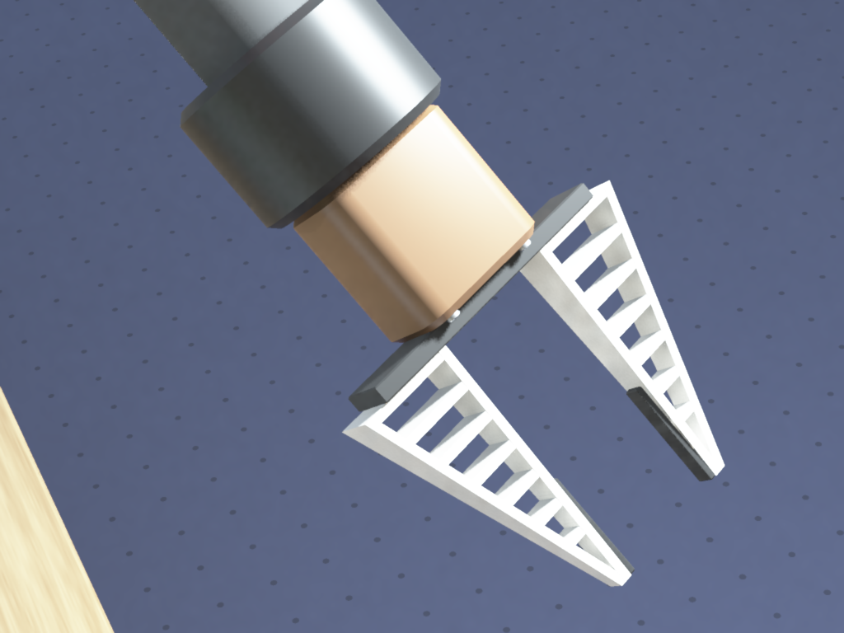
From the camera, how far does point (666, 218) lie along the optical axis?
1939 millimetres

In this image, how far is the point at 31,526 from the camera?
732 millimetres

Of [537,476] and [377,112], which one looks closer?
[377,112]

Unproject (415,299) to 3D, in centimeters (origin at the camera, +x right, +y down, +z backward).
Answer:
(-0.2, -0.5, -50.8)

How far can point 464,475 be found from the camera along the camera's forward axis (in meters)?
0.526

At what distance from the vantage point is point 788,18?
2.256m

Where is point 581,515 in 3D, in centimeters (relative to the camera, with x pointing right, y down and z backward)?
(4.9, 6.1, -53.0)

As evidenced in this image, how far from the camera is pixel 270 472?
1.676 metres

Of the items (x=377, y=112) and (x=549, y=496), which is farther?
(x=549, y=496)

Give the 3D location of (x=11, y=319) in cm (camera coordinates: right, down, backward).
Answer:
(-45.1, 0.3, -190.4)

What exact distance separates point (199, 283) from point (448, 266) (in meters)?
1.434

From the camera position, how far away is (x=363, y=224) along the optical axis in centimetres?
50.4

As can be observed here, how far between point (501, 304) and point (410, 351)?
1.337 meters

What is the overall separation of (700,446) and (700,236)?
1.376 meters

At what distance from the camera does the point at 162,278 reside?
1.938m

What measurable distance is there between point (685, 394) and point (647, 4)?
72.04 inches

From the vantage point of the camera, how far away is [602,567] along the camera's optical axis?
531 mm

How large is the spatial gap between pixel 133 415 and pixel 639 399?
49.73 inches

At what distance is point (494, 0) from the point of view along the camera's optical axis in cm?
236.5

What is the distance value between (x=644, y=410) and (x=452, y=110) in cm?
162.9
